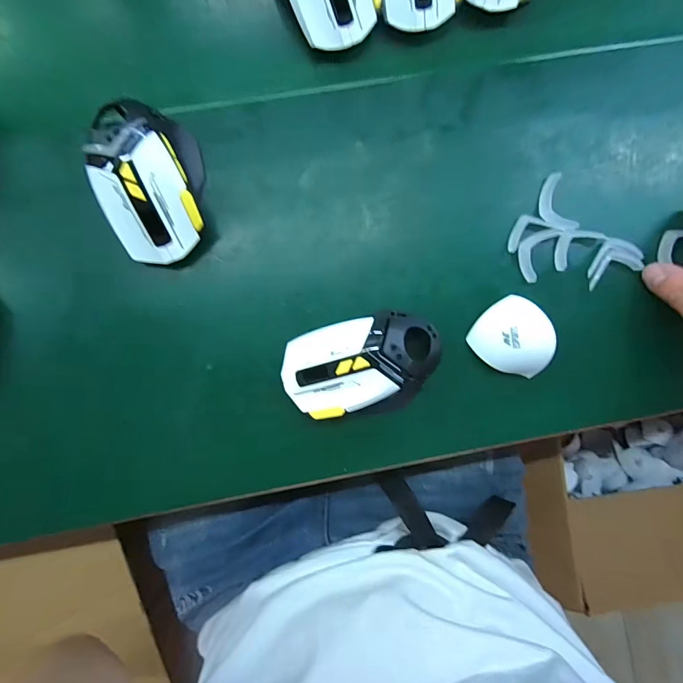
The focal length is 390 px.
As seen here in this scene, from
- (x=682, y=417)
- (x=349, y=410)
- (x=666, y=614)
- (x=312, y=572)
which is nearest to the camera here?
(x=349, y=410)

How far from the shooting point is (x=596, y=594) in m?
0.759

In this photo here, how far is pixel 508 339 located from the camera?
295mm

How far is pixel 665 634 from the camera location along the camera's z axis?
3.291 feet

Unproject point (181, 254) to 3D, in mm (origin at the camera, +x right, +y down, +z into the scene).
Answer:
(-117, -64, 288)

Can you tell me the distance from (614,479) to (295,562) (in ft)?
2.217

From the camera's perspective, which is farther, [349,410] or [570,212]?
[570,212]

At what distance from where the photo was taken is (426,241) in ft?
1.031

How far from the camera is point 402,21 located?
0.300m

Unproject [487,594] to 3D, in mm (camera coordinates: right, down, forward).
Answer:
(118, 204, 317)

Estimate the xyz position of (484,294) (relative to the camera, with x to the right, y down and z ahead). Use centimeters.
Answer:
(11.6, -3.8, 31.8)

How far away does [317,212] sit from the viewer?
0.307m

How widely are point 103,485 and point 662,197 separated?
513 millimetres

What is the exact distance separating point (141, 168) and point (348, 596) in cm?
35.3

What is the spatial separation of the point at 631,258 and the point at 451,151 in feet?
0.550

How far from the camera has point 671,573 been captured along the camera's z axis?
26.95 inches

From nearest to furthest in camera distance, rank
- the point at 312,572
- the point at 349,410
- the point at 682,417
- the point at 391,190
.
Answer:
the point at 349,410, the point at 391,190, the point at 312,572, the point at 682,417

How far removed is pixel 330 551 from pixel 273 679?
0.103 m

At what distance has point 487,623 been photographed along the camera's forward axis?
0.295 m

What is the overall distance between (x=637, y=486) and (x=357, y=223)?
2.581 ft

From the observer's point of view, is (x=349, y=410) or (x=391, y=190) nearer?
(x=349, y=410)

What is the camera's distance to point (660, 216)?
0.326 metres
